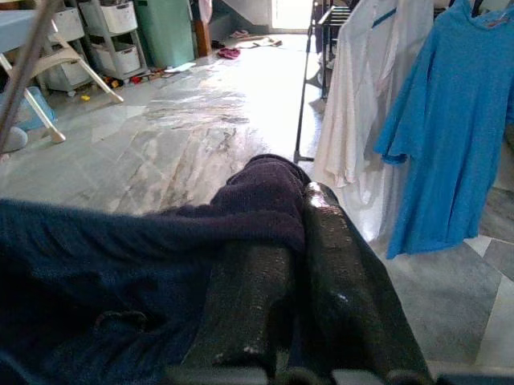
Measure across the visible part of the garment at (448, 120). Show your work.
True span: about 62.5 cm
Edge pixels: (407, 252), (481, 16)
Apparent span = sqrt((481 - 407)^2 + (252 - 16)^2) = 247 px
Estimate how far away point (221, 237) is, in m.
0.067
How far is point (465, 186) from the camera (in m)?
0.845
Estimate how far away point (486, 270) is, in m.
0.996
